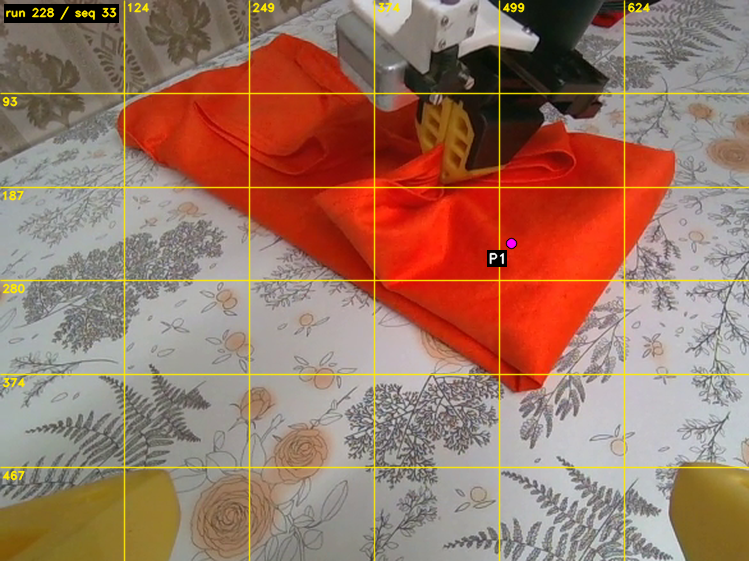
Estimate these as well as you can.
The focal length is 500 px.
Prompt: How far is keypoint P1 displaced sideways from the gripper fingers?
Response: Right: 0.052 meters

